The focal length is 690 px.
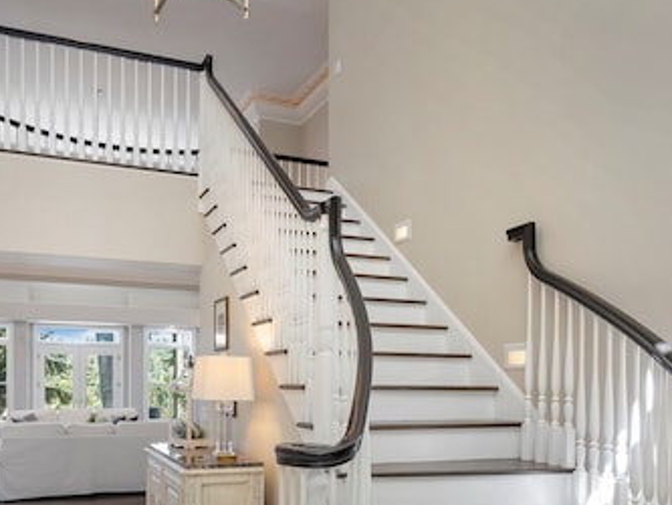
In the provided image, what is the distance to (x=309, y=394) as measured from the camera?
10.9 ft

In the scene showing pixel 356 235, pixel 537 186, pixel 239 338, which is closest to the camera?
pixel 537 186

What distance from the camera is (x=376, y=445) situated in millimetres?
3306

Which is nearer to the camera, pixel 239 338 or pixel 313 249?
pixel 313 249

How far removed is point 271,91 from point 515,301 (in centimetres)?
694

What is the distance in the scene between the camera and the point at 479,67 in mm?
4494

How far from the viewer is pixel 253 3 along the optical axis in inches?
317

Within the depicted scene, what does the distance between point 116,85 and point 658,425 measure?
8.09 m

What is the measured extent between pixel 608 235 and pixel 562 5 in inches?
51.5

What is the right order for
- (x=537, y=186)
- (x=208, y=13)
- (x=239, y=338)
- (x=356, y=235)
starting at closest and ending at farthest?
(x=537, y=186), (x=239, y=338), (x=356, y=235), (x=208, y=13)

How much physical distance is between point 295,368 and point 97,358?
1141cm

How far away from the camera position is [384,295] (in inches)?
193

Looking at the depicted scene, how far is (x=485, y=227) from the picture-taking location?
168 inches

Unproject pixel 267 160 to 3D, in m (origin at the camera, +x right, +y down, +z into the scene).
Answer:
(-0.41, -0.55, 4.27)

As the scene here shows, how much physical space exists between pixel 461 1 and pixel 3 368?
11.7 metres

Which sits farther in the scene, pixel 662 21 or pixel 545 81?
pixel 545 81

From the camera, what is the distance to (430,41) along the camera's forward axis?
511cm

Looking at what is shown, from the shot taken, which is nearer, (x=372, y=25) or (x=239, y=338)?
(x=239, y=338)

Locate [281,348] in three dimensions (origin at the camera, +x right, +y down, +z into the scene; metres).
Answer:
(-0.31, 0.55, 3.87)

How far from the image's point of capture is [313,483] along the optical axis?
2.17 metres

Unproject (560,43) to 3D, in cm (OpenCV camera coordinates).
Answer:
(118, -109, 373)

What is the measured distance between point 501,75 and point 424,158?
0.97 meters

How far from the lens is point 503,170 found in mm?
4154
